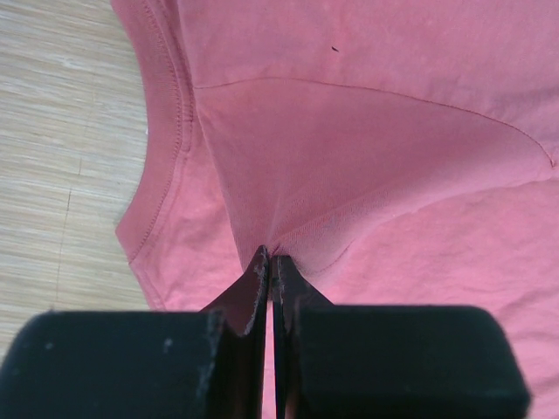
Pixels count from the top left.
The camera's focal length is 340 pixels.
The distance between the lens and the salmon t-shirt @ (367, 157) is 0.238 m.
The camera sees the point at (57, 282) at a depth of 0.268 m.
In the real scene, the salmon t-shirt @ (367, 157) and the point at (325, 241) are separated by 0.069 m, point to point.
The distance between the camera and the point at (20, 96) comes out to 0.211 m.
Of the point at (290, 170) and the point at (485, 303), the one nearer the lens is the point at (290, 170).
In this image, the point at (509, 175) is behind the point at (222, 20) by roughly 0.050 m.
